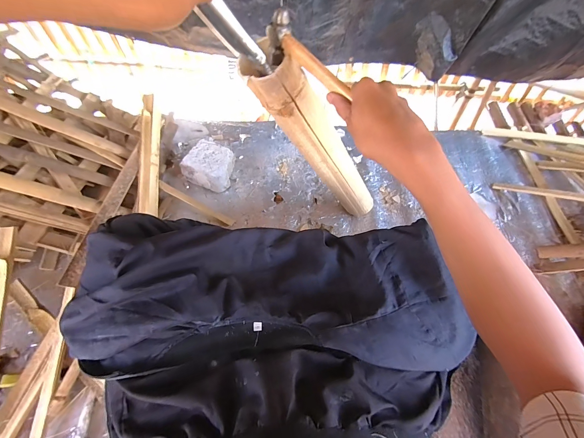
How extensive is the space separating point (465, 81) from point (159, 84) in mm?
1614

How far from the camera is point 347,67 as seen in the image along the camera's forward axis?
4.642 ft

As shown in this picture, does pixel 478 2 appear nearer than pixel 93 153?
No

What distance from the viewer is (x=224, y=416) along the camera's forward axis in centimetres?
36.5

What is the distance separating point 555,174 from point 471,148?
0.258 m

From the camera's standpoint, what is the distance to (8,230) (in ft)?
1.963

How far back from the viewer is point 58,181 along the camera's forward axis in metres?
0.698

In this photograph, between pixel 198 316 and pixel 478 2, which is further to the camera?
pixel 478 2

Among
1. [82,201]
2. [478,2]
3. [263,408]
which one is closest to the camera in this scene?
[263,408]

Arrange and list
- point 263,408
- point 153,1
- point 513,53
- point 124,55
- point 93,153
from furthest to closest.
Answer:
point 124,55 → point 513,53 → point 93,153 → point 263,408 → point 153,1

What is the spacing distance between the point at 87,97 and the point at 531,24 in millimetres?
1550

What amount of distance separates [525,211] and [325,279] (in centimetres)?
69.2

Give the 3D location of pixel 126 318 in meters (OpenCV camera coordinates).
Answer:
(-0.243, 0.145, 0.417)

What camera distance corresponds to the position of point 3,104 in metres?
0.700

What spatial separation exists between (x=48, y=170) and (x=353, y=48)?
1188mm

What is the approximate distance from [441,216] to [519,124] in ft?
3.517

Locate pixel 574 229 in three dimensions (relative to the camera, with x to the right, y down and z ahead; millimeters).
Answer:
(776, 30, 782)

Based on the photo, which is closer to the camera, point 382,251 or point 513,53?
point 382,251

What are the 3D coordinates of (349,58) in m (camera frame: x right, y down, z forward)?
(0.258, -0.718, 1.272)

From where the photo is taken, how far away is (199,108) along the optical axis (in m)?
1.701

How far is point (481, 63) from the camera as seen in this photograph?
3.983 ft

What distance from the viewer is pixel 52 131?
736mm

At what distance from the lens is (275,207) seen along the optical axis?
81.7 cm
